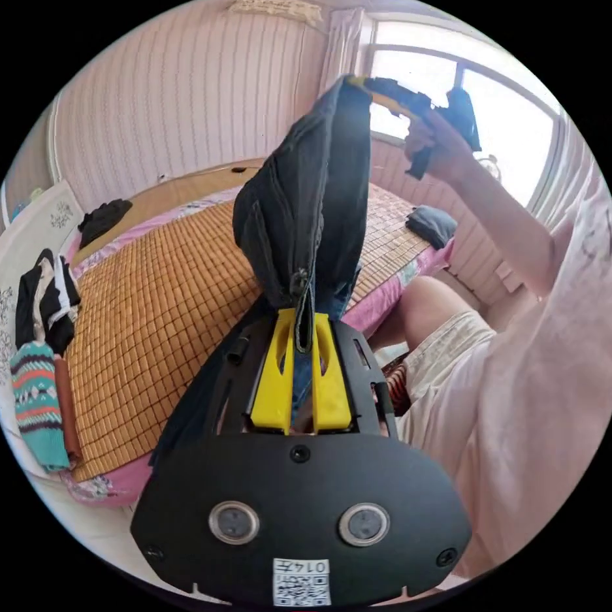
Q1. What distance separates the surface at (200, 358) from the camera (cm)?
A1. ~36.9 cm

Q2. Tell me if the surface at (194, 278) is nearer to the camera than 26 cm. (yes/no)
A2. No

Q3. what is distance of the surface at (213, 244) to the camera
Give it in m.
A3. ~0.622 m

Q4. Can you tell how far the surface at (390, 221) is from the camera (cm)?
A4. ~87.4 cm

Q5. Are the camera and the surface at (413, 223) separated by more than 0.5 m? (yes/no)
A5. Yes

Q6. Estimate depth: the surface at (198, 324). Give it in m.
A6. ~0.418 m

